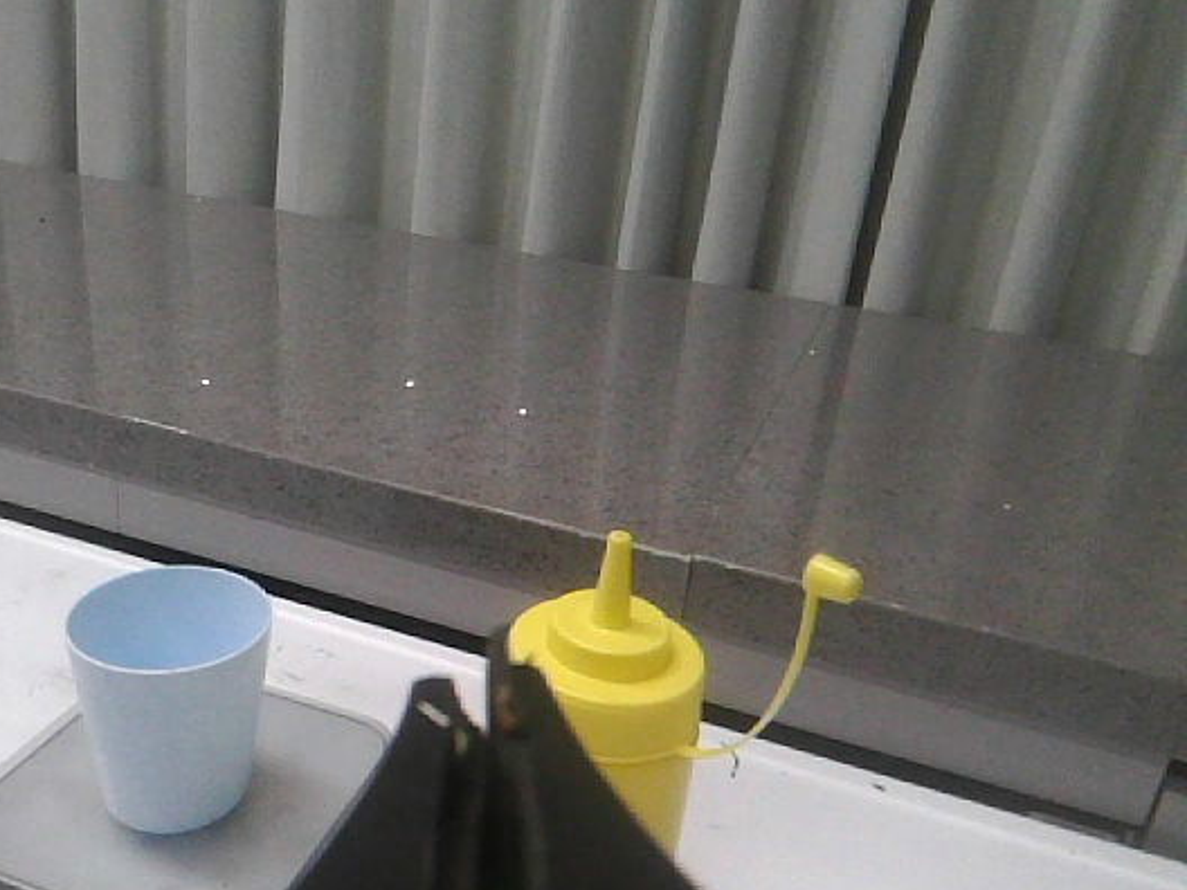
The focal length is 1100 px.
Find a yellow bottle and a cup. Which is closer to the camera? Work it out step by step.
Yellow bottle: at (626, 670), depth ≈ 32.5 cm
Cup: at (165, 639), depth ≈ 44.5 cm
Comparison: 32.5 < 44.5
Answer: yellow bottle
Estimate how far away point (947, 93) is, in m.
1.015
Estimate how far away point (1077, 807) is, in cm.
53.8
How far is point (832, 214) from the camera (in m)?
1.088
